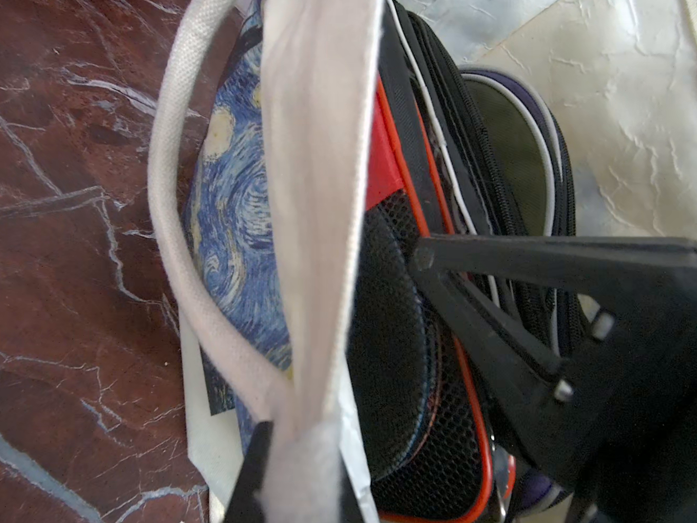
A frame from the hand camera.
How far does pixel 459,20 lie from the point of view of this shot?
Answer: It's roughly 9.3 inches from the lens.
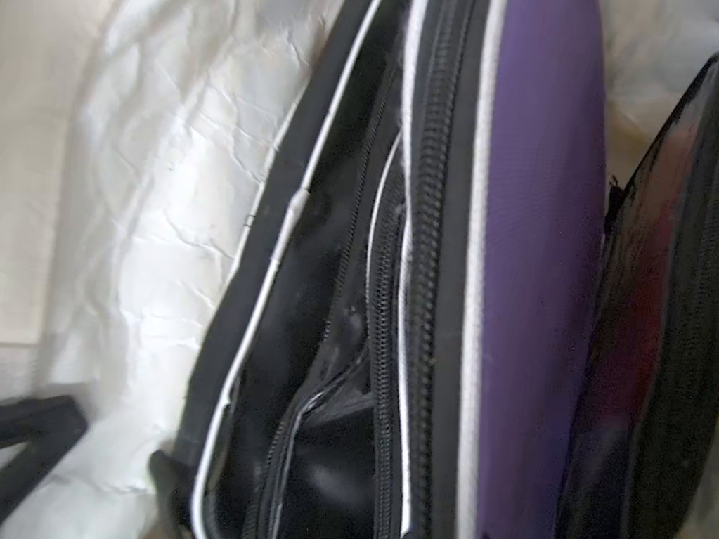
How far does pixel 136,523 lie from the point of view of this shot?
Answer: It's roughly 7.2 inches from the lens.
